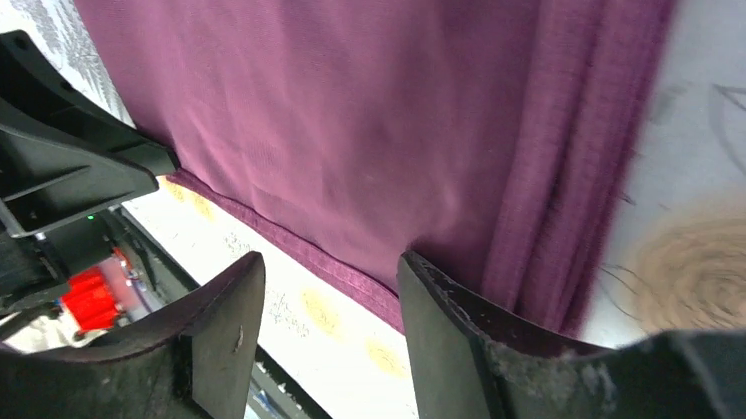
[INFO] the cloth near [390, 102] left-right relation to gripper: right
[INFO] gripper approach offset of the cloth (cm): 1.9
